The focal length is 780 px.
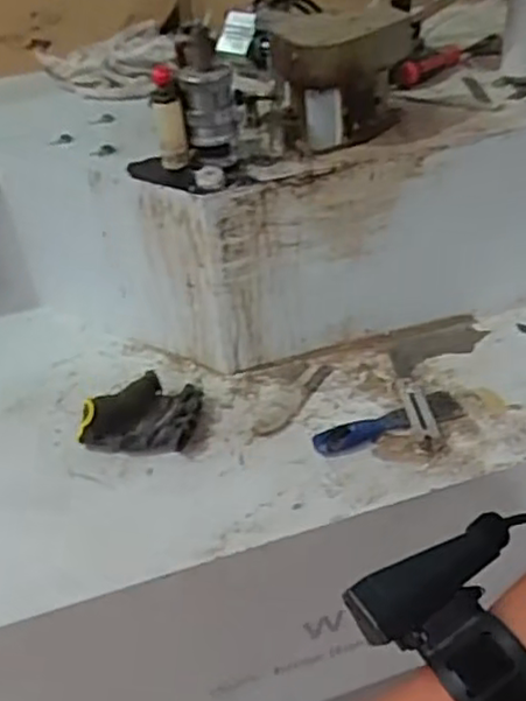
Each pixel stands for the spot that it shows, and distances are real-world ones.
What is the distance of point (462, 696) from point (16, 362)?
835 millimetres

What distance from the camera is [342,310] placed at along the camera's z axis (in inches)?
38.00

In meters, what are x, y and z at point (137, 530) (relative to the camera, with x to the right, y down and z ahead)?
(-0.129, 0.185, 0.795)

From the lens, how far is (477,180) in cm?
90.5

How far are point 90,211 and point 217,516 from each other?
1.306 feet

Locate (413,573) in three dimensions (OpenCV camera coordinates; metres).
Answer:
(0.069, 0.103, 0.349)

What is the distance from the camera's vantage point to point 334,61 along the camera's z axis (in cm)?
82.6

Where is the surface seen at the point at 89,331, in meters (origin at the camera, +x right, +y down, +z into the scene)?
(-0.235, -0.023, 1.070)

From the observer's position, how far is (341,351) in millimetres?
970

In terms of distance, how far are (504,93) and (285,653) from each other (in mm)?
722

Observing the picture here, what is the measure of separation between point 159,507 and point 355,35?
52.2 cm

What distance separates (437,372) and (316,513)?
24.8cm

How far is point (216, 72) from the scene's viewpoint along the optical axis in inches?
31.15

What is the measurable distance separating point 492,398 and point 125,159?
1.633ft

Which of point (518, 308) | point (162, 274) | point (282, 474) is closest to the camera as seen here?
point (282, 474)

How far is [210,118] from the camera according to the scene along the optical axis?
2.674ft

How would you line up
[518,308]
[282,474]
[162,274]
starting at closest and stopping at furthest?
[282,474]
[162,274]
[518,308]

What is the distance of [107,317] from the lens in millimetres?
1029

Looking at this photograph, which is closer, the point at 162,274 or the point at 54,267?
the point at 162,274

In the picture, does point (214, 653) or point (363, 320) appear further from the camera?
point (363, 320)

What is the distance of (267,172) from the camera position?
32.88 inches

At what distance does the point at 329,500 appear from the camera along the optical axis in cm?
78.7

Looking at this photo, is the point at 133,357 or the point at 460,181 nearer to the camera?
the point at 460,181
